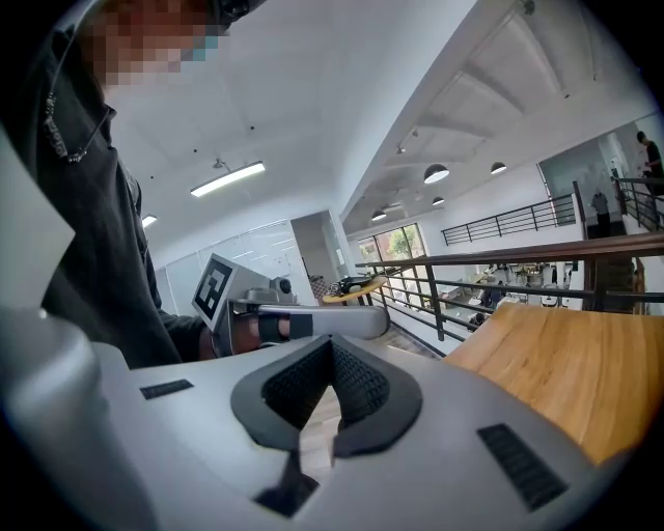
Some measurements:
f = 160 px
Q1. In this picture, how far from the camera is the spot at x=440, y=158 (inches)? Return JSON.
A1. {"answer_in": 148.3}

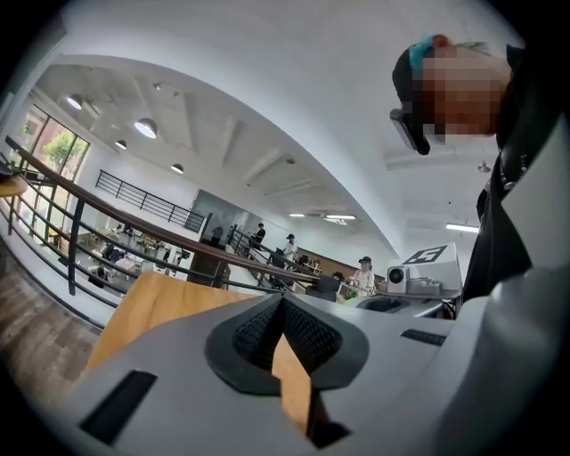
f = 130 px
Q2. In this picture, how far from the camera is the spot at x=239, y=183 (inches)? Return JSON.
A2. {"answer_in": 242.0}

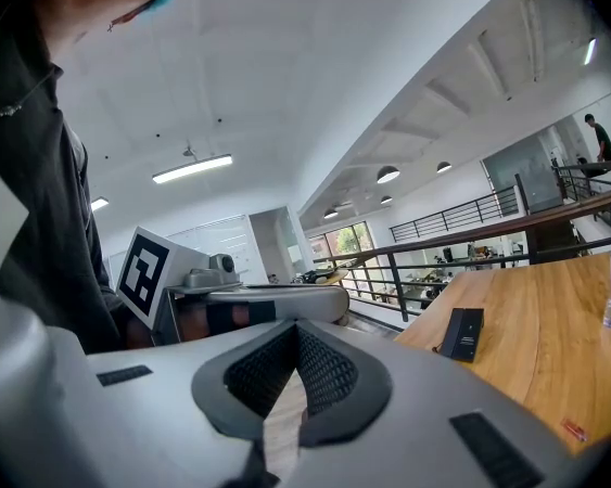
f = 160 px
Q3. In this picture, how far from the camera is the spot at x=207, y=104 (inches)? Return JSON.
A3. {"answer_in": 67.8}

